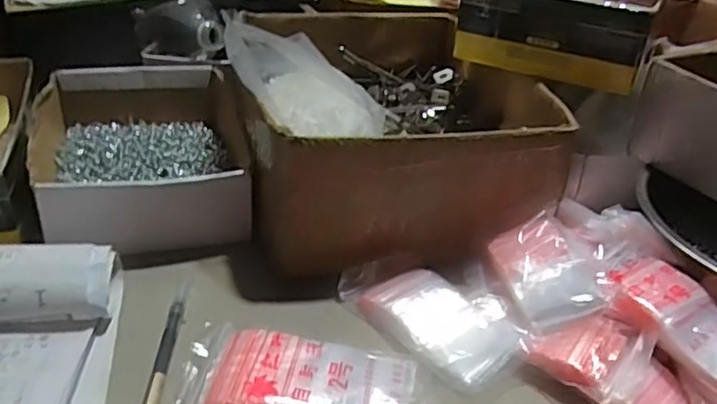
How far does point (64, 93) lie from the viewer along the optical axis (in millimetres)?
654

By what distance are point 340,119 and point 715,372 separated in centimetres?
31.5

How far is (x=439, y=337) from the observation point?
42.9 centimetres

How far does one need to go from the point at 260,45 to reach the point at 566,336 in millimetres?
308

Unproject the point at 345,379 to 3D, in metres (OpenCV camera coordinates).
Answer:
(-0.008, 0.110, 0.394)

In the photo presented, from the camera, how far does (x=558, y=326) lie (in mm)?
430

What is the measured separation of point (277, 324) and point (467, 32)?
0.339 meters

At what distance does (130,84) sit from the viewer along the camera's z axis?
2.222ft

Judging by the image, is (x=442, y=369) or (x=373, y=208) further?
(x=373, y=208)

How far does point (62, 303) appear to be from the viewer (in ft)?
1.374

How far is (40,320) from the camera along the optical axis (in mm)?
416

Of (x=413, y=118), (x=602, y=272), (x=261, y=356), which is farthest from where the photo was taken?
(x=413, y=118)

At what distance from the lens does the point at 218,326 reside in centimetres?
43.3

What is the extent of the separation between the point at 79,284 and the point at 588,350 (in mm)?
335

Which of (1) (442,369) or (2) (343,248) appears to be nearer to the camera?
(1) (442,369)

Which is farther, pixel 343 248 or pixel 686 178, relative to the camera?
pixel 686 178

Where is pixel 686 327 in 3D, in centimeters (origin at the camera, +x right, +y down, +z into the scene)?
(21.7, 8.3, 41.0)

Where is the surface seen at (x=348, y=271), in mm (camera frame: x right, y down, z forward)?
(-7, 53, 485)

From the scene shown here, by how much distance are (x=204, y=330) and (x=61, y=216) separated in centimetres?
14.3

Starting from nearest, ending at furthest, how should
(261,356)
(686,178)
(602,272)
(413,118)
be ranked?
1. (261,356)
2. (602,272)
3. (686,178)
4. (413,118)

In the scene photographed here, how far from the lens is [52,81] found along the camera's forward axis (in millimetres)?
641

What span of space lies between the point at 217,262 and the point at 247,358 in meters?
0.133

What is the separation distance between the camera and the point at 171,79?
69.0cm
